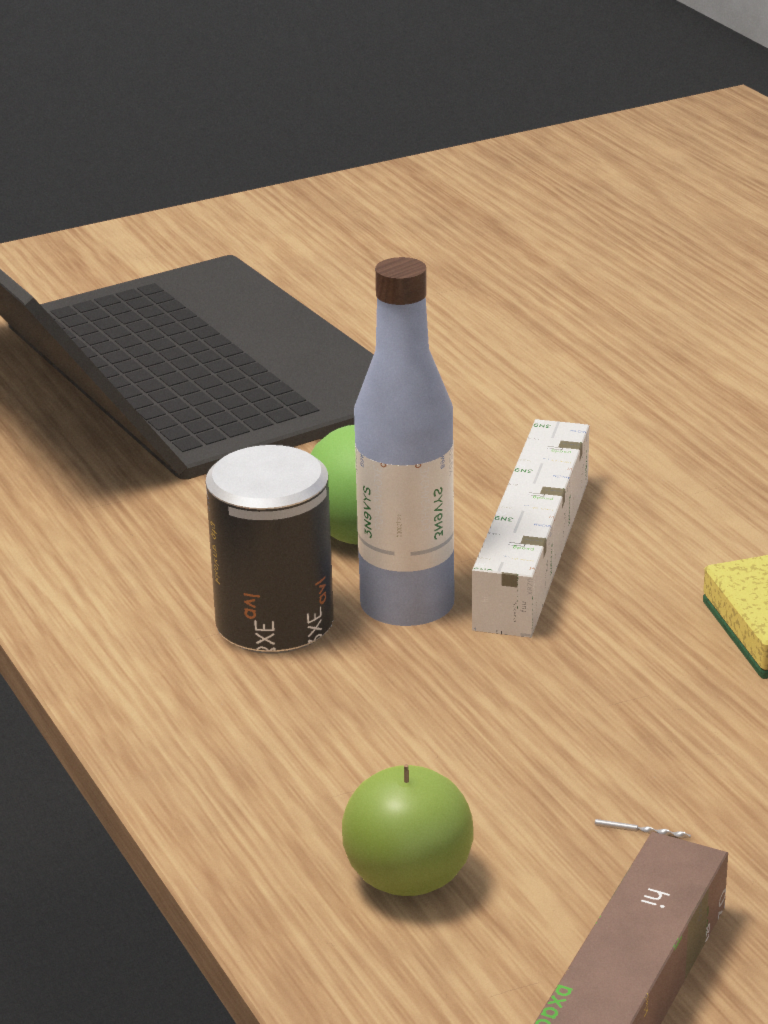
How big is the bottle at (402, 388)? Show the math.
Actual size ≈ 23.6 cm
Endpoints: (400, 257), (407, 625)
Size in the image = sqrt((407 - 400)^2 + (625 - 257)^2) = 368 px
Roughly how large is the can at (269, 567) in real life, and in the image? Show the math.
Actual size ≈ 12.7 cm
Endpoints: (265, 445), (273, 652)
Size in the image = sqrt((273 - 265)^2 + (652 - 445)^2) = 207 px
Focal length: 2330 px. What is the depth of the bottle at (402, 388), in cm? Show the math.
Depth = focal length * actual size / size in the image = 2330 * 23.6 / 368 = 149.4 cm
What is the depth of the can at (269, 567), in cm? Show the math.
Depth = focal length * actual size / size in the image = 2330 * 12.7 / 207 = 143.0 cm
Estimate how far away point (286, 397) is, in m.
1.702
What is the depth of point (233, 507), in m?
1.385
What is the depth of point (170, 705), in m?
1.390
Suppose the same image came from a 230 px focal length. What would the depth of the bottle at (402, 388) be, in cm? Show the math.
Depth = focal length * actual size / size in the image = 230 * 23.6 / 368 = 14.8 cm
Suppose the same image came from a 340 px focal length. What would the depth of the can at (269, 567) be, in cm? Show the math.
Depth = focal length * actual size / size in the image = 340 * 12.7 / 207 = 20.9 cm
